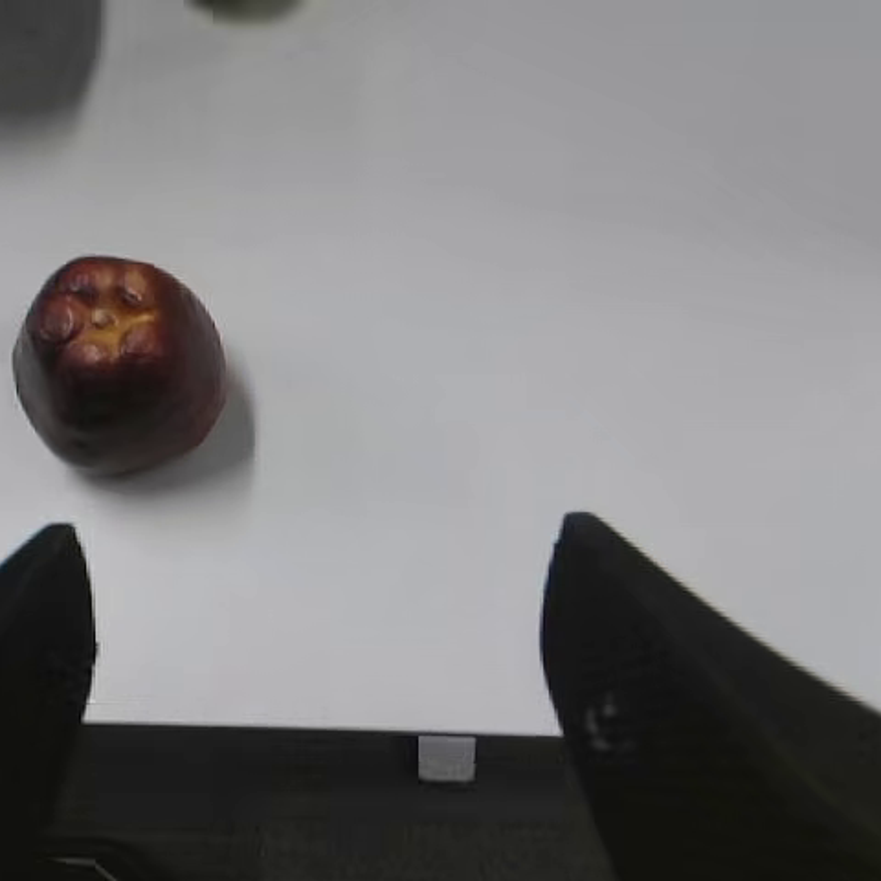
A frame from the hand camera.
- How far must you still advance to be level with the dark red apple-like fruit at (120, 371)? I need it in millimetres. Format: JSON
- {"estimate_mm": 144}
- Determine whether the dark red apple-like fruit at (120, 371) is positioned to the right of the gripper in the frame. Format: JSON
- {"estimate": false}
